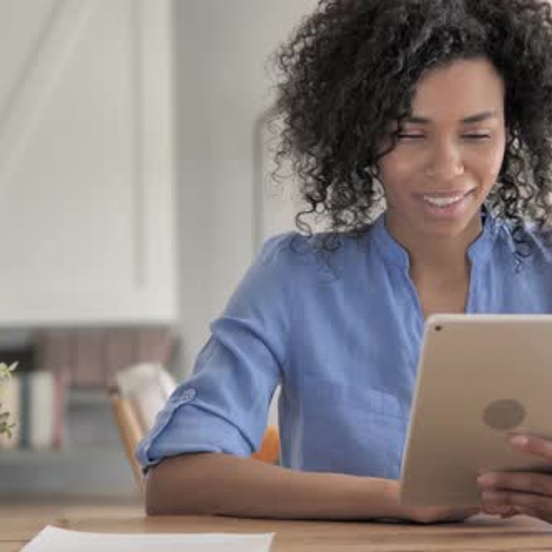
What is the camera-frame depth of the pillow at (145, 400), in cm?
261.3
